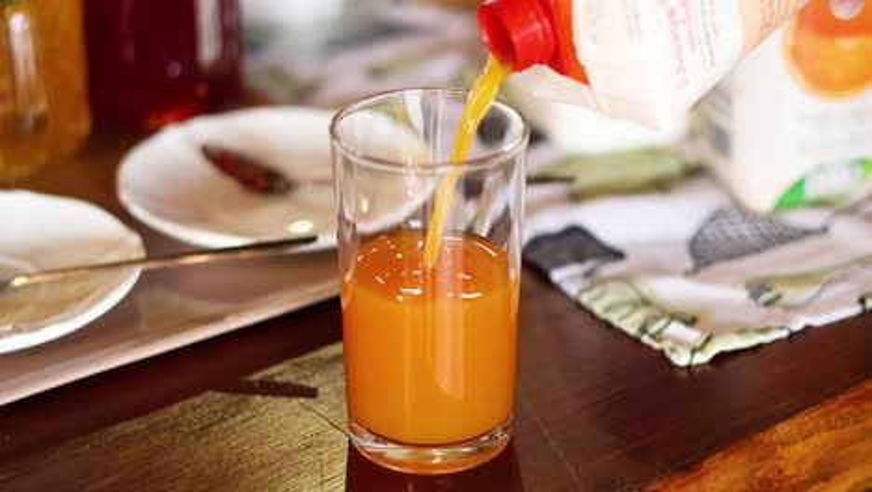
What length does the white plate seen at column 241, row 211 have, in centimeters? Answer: Approximately 14.1 cm.
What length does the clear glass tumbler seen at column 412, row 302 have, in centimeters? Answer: Approximately 13.4 cm.
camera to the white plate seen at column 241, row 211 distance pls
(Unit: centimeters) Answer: Approximately 86.4 cm.
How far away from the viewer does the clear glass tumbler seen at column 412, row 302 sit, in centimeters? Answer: Approximately 66.4 cm.
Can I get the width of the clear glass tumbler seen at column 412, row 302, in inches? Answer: Approximately 2.4 in.
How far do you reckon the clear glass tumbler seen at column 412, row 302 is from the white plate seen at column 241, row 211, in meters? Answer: Approximately 0.217 m.
